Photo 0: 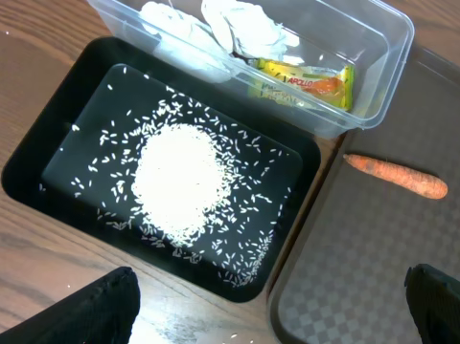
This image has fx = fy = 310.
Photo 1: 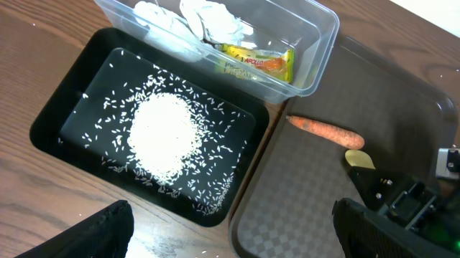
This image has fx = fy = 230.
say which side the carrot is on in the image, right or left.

right

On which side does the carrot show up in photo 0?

right

